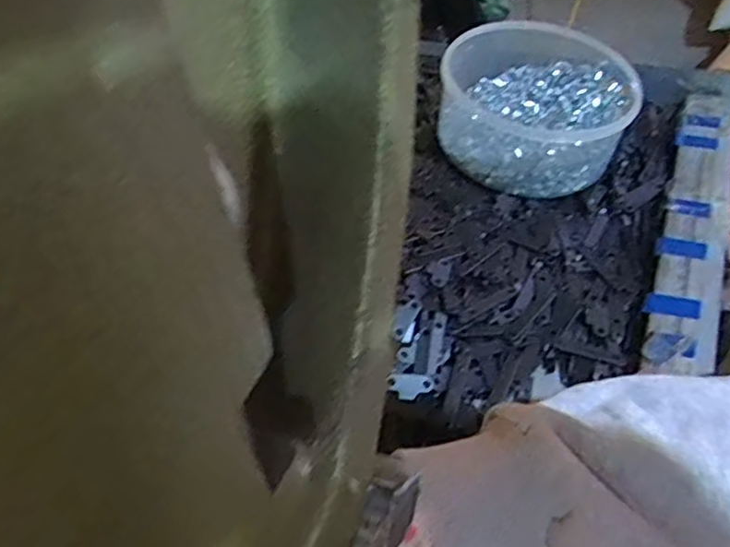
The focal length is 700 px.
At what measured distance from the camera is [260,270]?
15.6cm

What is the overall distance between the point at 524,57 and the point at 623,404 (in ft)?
1.207

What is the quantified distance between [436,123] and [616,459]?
36.6 centimetres

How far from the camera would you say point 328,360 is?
15.6 centimetres

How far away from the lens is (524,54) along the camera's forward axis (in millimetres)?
601

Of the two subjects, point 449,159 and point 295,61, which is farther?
point 449,159

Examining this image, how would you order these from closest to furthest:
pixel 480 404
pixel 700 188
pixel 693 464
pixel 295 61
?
pixel 295 61, pixel 693 464, pixel 480 404, pixel 700 188

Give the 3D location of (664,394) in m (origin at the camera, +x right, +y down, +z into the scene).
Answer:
(0.142, 0.057, 0.329)

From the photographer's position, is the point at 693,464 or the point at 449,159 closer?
the point at 693,464

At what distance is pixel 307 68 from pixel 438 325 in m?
0.315

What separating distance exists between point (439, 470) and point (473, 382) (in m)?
0.137

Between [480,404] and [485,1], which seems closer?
[480,404]

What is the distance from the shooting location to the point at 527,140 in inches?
20.35

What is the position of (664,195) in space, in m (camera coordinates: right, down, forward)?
(0.224, -0.059, 0.516)

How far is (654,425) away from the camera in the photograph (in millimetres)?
313

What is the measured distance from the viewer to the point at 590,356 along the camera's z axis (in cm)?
43.3

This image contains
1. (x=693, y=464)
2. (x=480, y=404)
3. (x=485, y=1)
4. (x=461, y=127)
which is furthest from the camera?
(x=485, y=1)

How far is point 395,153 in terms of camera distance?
146 millimetres

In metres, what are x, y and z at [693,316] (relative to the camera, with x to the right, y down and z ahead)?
(0.206, 0.027, 0.433)

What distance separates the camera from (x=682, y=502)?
29.0 cm

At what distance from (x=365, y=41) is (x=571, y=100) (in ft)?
1.503

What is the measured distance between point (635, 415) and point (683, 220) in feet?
0.724

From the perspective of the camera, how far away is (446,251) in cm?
48.5
